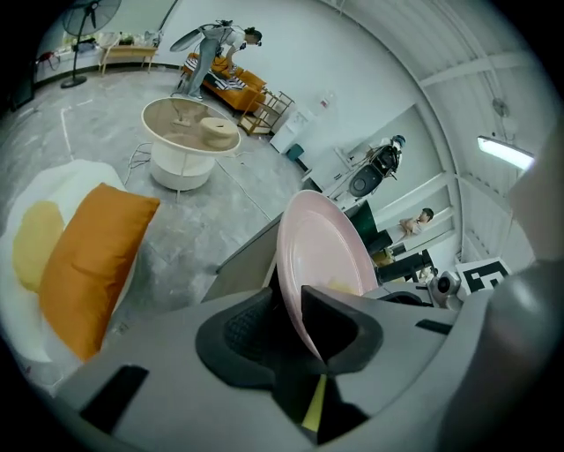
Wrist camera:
Query: Which sits in front relative to the camera, the spot at pixel 357,125 or the spot at pixel 263,177?
A: the spot at pixel 263,177
B: the spot at pixel 357,125
Result: A: the spot at pixel 263,177
Query: Camera-to-spot at pixel 372,117 range?
A: 311 cm
B: 160 cm
C: 605 cm
D: 1179 cm
Result: B: 160 cm
Query: Find the distance between the spot at pixel 372,117 and the spot at pixel 357,125.
A: 30 cm
B: 45 cm
Result: A: 30 cm
Query: Between the spot at pixel 254,177 and the spot at pixel 398,205, how far is it?
A: 957 cm
B: 170 cm
C: 302 cm
D: 538 cm
Result: C: 302 cm
Query: Quick one: depth of the spot at pixel 302,185?
A: 108 cm
B: 209 cm
Result: B: 209 cm
Query: Depth of the spot at pixel 398,205 from the viewer?
A: 237 cm
B: 122 cm
Result: A: 237 cm
Query: depth from camera for the spot at pixel 254,177
A: 136 cm
B: 67 cm
Result: A: 136 cm
Query: Tell me the distance between the spot at pixel 317,154 and the spot at pixel 263,177.
A: 139 cm
B: 65 cm
Result: A: 139 cm
